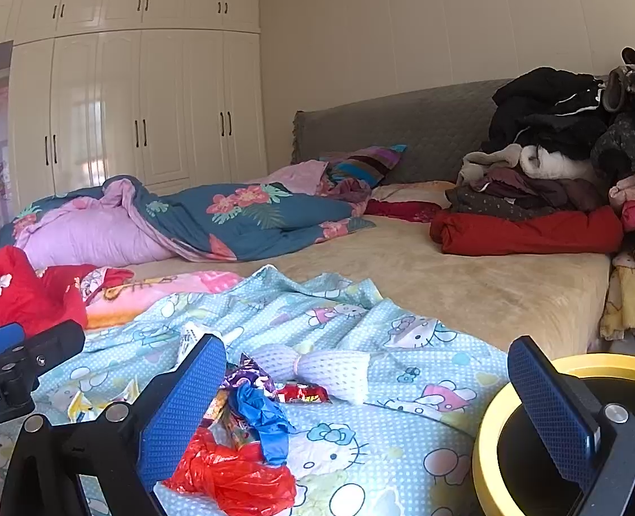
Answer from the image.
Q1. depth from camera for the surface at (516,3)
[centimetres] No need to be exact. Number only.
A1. 119

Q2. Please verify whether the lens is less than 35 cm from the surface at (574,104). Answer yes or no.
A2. no

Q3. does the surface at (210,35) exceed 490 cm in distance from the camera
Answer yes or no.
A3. no

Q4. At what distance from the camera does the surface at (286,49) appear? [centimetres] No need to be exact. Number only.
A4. 266

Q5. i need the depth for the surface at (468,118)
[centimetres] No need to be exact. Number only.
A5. 143

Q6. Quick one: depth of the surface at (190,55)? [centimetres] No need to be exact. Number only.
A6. 256

